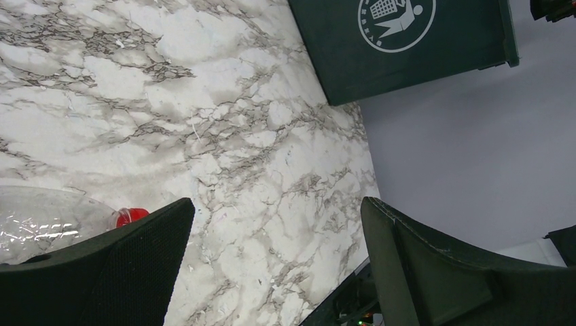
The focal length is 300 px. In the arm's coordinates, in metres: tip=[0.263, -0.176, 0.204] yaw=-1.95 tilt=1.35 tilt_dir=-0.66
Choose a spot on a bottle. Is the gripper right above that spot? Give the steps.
Bottle: pixel (51, 219)
Going straight down, the gripper lands at: (111, 232)
Gap right in the image: about -0.047 m
Gap up in the image: about 0.006 m
Image right, in the arm's axes = (cos(yaw), sin(yaw)) = (cos(-1.95), sin(-1.95)) = (-0.370, -0.929)
Image up, in the arm's axes = (-sin(yaw), cos(yaw)) = (0.929, -0.370)
Move = gap right * image right + gap up * image up = -0.047 * (-0.370, -0.929) + 0.006 * (0.929, -0.370) = (0.023, 0.041) m
Target = tip + move = (0.263, -0.176) + (0.023, 0.041) = (0.286, -0.135) m
Length of the move = sqrt(0.023^2 + 0.041^2) = 0.047 m
Lined up (within 0.02 m)? 0.047 >= 0.02, so no
